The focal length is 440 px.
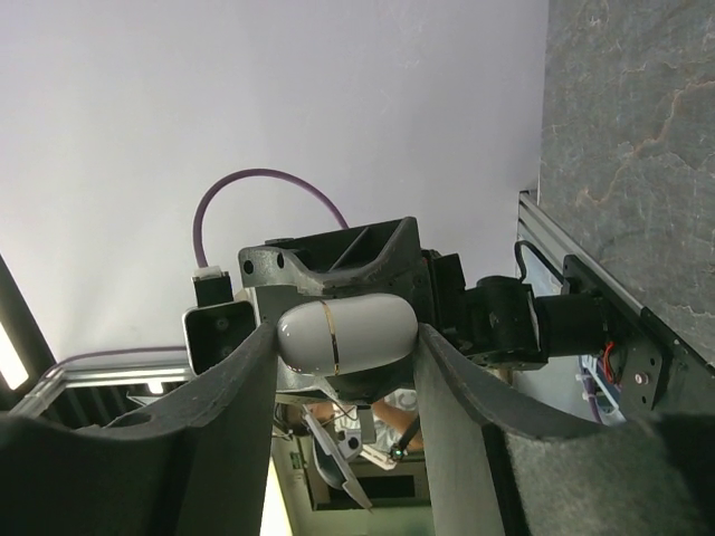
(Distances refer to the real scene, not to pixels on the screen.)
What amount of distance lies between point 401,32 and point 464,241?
1.108ft

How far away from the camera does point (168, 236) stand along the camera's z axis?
2.495 ft

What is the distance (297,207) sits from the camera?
2.388ft

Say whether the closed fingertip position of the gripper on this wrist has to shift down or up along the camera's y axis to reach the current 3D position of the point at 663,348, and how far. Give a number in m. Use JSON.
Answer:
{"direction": "down", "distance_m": 0.042}

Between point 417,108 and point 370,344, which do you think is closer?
point 370,344

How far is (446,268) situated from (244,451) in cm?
29.2

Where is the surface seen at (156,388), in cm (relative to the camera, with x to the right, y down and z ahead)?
(-39.1, 23.5, 85.4)

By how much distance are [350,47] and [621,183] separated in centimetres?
41.5

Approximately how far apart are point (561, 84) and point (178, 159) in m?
0.563

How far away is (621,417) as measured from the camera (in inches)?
16.58

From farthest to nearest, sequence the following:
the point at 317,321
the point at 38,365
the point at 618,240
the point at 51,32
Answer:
the point at 38,365 > the point at 51,32 > the point at 618,240 > the point at 317,321

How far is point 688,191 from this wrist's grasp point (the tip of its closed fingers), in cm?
29.5

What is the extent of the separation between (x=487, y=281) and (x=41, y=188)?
0.743 meters

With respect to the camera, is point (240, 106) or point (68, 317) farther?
point (68, 317)

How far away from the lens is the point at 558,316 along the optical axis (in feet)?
1.363

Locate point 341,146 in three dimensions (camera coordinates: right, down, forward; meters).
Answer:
(-0.022, -0.191, 0.683)

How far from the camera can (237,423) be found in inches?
3.27

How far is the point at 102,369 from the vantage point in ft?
2.836

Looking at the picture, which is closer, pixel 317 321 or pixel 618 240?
pixel 317 321

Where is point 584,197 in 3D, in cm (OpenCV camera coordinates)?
(24.9, -7.8, 47.1)

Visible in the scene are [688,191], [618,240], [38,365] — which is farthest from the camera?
[38,365]

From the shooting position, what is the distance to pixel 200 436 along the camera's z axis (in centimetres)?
6.3

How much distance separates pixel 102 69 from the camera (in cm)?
64.7

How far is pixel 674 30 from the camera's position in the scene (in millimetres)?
308

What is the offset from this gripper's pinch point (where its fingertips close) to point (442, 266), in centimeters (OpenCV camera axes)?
(7.4, -2.3, 20.9)

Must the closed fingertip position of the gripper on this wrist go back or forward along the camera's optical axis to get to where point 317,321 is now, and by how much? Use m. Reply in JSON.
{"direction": "back", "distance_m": 0.023}

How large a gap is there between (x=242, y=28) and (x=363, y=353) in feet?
2.076
